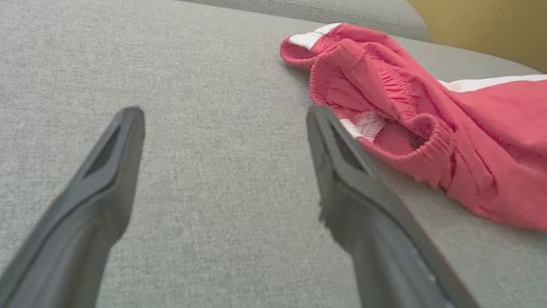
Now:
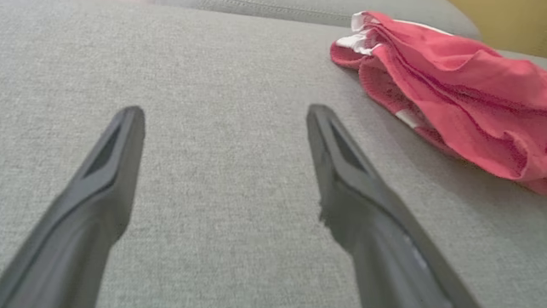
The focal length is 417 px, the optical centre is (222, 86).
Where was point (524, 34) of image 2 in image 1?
[468, 28]
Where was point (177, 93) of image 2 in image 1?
[80, 102]
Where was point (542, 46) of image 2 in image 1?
[484, 40]
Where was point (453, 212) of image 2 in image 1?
hidden
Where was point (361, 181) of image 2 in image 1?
on the gripper
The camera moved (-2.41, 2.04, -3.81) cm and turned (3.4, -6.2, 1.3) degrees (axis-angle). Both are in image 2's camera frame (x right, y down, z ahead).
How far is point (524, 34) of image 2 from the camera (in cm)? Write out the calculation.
In image 1: (468, 28)
Lens distortion: too large to triangulate
Depth by eye ≈ 72.9 cm
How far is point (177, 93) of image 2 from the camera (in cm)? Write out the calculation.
In image 1: (80, 102)
Lens distortion: small
Without the rotation = (80, 102) rotated by (-3.4, 6.2, -1.3) degrees = (129, 129)
Disparity in x = 129 − 177 = -48 px
Pixels from centre = 129 − 222 = -93 px
Depth = (focal length × move right − pixels from centre × move ahead) ÷ disparity = (417 × (-2.41) − (-93) × (-3.81)) ÷ (-48) = (-1004.97 − 354.33) ÷ (-48) = -1359.3 ÷ (-48) = 28.3 cm
